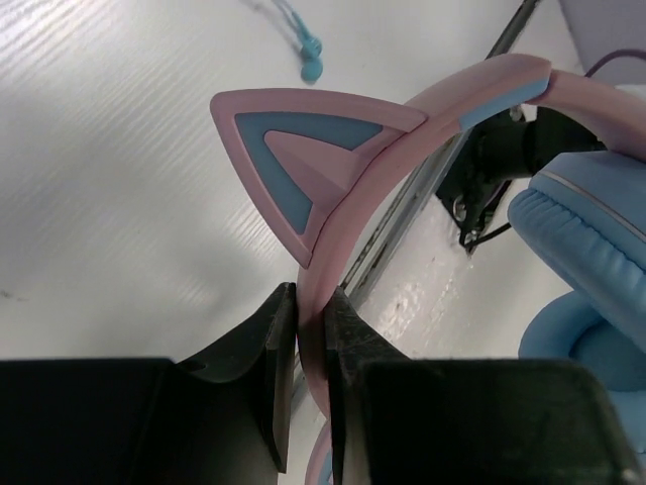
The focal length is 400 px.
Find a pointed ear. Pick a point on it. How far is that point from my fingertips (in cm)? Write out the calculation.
Where the fingertips would meet: pixel (310, 291), depth ≈ 14.9 cm
Pointed ear: pixel (299, 146), depth ≈ 11.0 cm
Ahead = object depth - fingertip depth = 11.0 - 14.9 = -3.9 cm
Right of the fingertips ≈ -0.2 cm
Down from the fingertips ≈ -4.5 cm
Distance = √(ahead² + right² + down²) = √((-3.9)² + (-0.2)² + (-4.5)²) = 6.0 cm
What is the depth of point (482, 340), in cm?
51.8
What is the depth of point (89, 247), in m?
0.245
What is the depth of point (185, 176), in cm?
27.7
